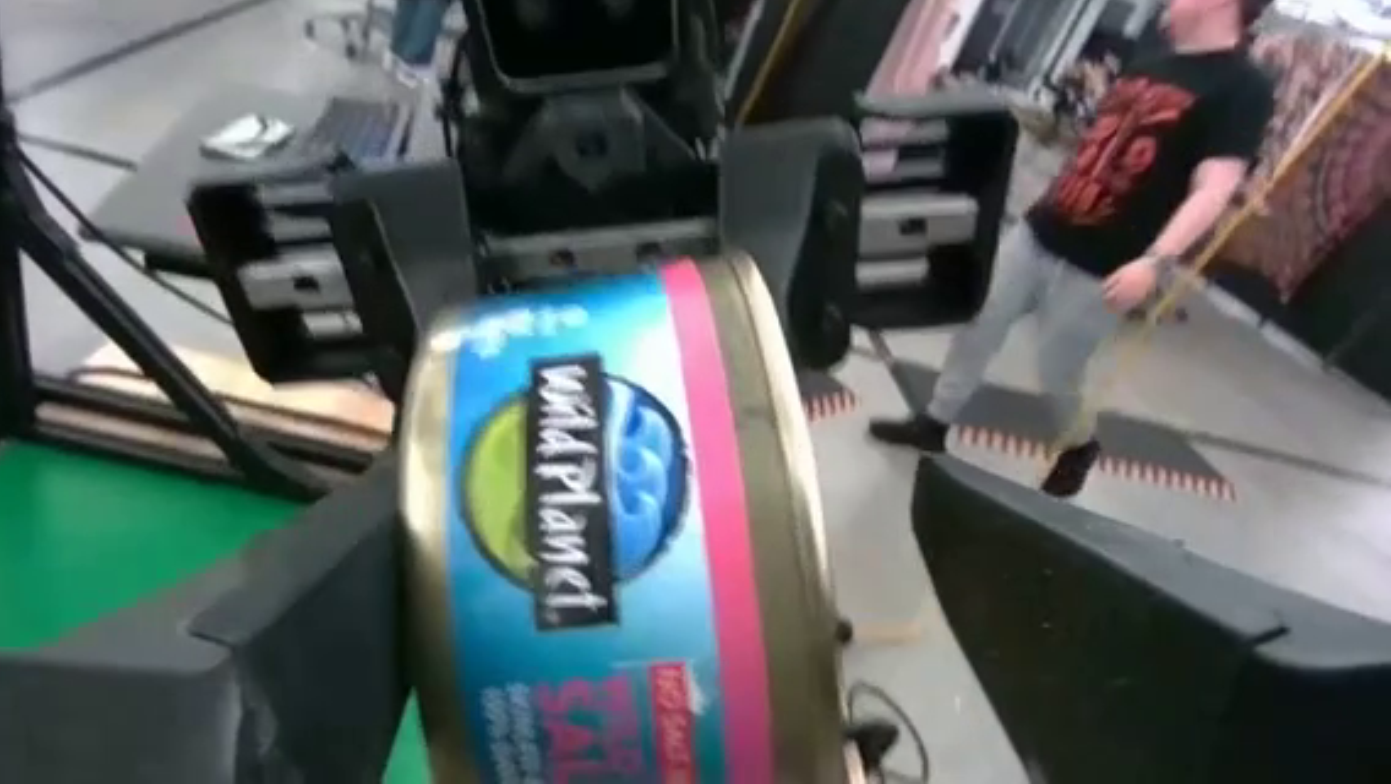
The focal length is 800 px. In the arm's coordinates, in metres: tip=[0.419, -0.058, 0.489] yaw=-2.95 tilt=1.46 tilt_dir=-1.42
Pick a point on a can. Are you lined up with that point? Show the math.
Can: at (586, 513)
Going straight down, the gripper lands at: (694, 482)
Offset right in the picture ~ -0.016 m
Offset up in the picture ~ -0.021 m
Picture right, in the arm's axes = (cos(yaw), sin(yaw)) = (cos(-2.95), sin(-2.95)) = (-0.982, -0.190)
Picture up, in the arm's axes = (-sin(yaw), cos(yaw)) = (0.190, -0.982)
Move = offset right * picture right + offset up * picture up = -0.016 * (-0.982, -0.190) + (-0.021) * (0.190, -0.982) = (0.012, 0.024) m
Target = tip + move = (0.419, -0.058) + (0.012, 0.024) = (0.431, -0.034) m
Length of the move = sqrt(0.012**2 + 0.024**2) = 0.027 m
Lined up (within 0.02 m)? 0.027 >= 0.02, so no
